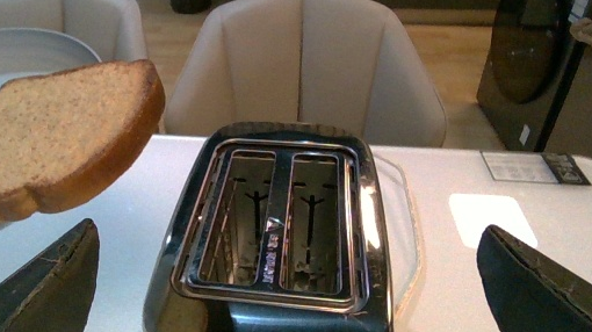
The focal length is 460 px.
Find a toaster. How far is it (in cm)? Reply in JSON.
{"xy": [274, 315], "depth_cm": 26.9}
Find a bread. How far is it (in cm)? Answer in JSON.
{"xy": [28, 149], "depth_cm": 23.8}
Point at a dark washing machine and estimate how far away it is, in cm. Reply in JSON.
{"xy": [553, 27], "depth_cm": 168.2}
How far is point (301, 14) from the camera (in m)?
0.89
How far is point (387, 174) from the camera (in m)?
0.68
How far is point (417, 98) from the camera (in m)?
0.80
